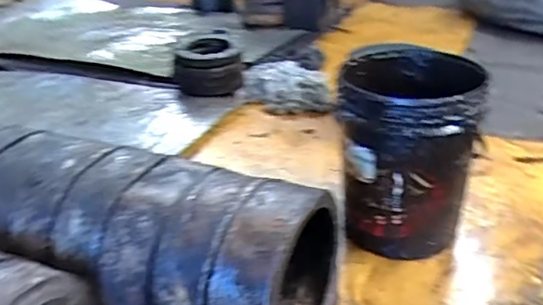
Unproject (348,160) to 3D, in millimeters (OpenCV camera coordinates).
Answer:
(158, 16, 1056)

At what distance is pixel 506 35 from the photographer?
7.842 feet

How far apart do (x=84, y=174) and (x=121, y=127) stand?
2.813 ft

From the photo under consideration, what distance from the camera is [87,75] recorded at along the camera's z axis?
2205 mm

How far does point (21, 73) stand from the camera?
7.638 feet

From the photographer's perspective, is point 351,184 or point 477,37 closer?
point 351,184

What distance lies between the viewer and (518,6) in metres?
2.507

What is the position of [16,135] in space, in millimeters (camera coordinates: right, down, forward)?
(-508, -34, 1033)

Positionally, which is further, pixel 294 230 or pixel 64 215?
pixel 64 215

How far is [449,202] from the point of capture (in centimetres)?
104.5

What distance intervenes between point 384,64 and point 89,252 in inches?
28.80

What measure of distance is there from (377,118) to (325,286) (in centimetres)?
32.6

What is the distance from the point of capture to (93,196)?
0.842 m

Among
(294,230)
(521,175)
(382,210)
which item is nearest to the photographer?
(294,230)

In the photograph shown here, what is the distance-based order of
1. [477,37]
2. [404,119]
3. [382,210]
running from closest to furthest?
[404,119] < [382,210] < [477,37]

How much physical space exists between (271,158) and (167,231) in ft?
2.587

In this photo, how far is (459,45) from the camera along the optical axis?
2704 millimetres

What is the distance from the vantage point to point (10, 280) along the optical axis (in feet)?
2.448

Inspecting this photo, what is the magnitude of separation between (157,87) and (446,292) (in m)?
1.327

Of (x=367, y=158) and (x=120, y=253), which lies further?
(x=367, y=158)

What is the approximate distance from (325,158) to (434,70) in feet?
1.525

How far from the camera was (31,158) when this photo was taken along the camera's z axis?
940 mm

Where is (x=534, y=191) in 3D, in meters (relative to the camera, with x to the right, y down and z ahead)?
(0.666, 0.098, 1.313)
